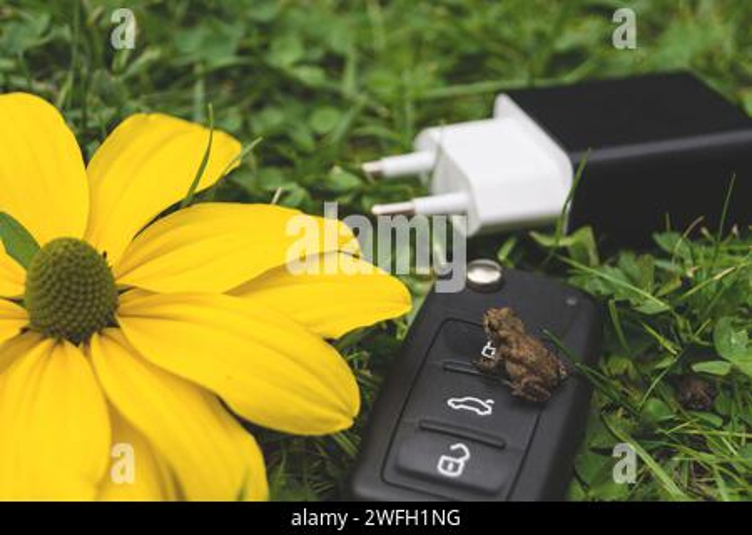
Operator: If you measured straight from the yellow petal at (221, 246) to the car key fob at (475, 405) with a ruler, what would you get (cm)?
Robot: Best guess: 5.1 cm.
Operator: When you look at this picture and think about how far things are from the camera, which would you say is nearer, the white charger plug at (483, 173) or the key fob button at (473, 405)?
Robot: It's the key fob button.
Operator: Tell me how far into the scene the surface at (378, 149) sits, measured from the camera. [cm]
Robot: Roughly 38.2 cm.
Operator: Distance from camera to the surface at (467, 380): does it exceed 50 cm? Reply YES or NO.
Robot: NO
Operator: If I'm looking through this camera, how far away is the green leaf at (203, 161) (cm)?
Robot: Its depth is about 30.9 cm.
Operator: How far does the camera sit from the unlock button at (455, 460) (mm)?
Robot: I'd say 278 mm.
